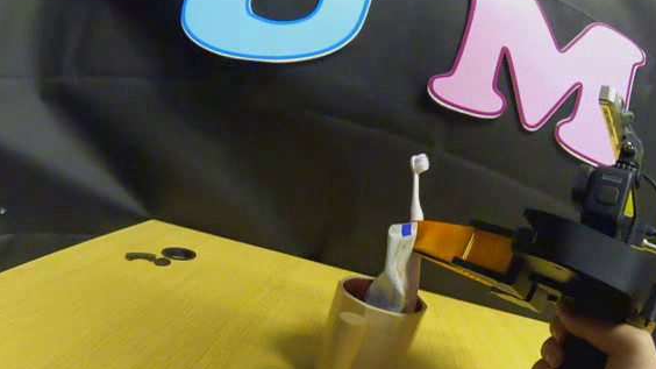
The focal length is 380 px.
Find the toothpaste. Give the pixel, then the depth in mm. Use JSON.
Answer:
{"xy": [392, 268], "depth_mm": 255}

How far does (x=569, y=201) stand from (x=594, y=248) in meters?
0.454

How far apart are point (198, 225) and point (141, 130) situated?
21.8cm

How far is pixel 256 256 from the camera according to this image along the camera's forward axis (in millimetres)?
571

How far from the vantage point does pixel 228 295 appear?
41.5 centimetres

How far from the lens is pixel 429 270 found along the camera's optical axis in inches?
22.77

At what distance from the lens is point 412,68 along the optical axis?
507mm

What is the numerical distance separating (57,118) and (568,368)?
0.787 meters

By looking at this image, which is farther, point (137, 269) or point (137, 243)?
point (137, 243)

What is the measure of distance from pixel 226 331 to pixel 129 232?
0.339 m

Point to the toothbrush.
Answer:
(419, 189)

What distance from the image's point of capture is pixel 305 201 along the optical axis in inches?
23.14

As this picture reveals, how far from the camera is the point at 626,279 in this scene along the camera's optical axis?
0.126 meters

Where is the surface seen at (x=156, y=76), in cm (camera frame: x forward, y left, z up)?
(55.5, 27.3, 22.2)

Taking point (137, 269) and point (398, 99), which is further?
point (398, 99)

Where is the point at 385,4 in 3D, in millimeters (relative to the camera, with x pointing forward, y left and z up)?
(489, -84, 311)

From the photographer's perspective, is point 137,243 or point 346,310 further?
point 137,243

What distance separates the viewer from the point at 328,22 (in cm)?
49.8

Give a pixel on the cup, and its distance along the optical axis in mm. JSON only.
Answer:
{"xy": [372, 353], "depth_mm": 247}

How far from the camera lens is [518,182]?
51.8cm
